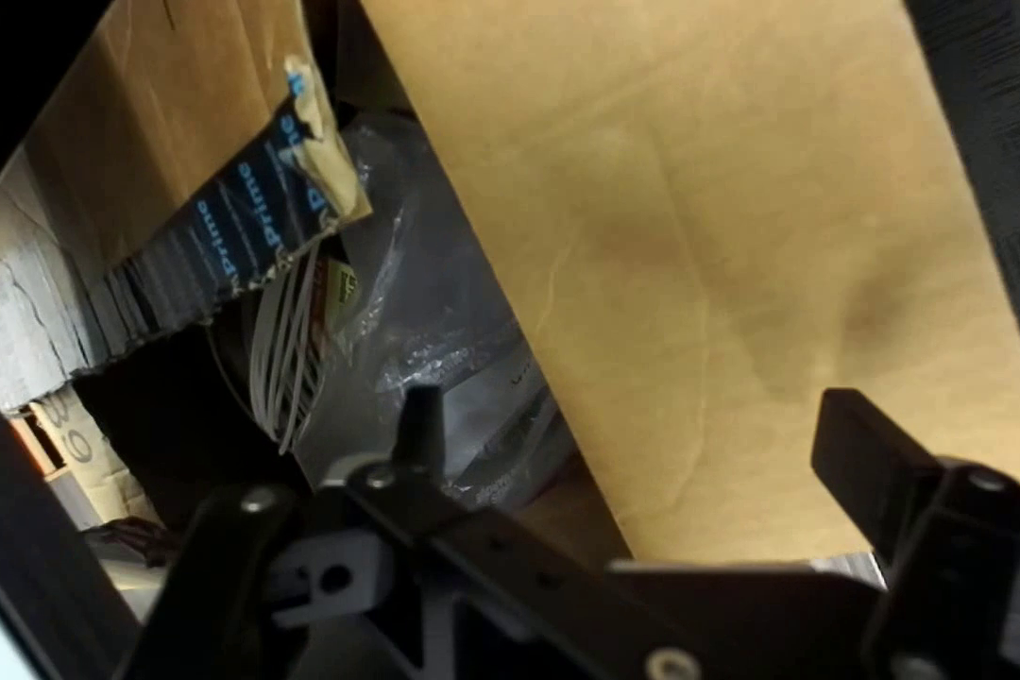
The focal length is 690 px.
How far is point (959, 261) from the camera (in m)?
0.15
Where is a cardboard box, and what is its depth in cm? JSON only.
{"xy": [697, 149], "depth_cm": 16.4}
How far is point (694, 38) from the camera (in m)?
0.16
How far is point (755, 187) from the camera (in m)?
0.16
